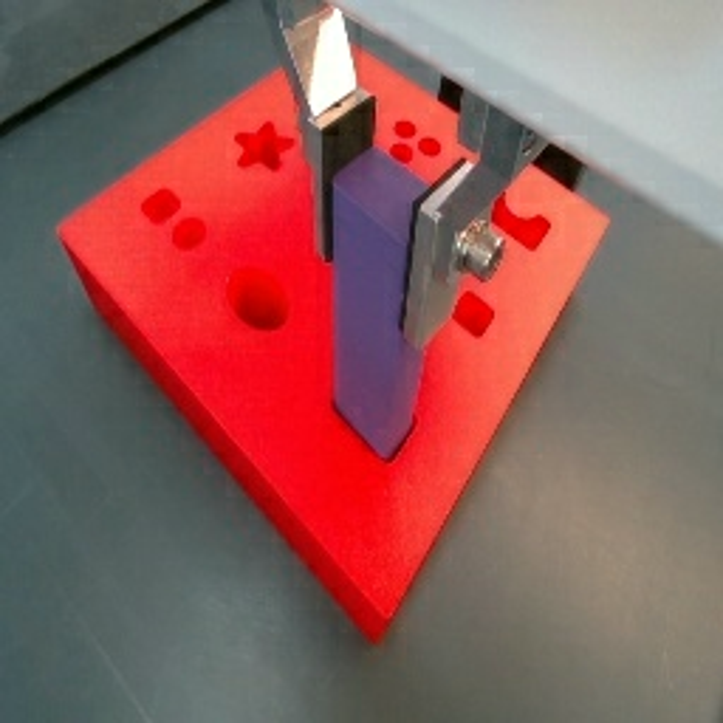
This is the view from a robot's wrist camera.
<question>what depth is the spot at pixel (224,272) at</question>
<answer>22.8 centimeters.</answer>
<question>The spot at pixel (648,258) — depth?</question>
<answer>32.5 centimeters.</answer>
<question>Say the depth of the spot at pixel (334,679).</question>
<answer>19.5 centimeters.</answer>
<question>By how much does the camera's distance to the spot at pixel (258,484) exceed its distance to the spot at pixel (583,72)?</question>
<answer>13.6 centimeters.</answer>
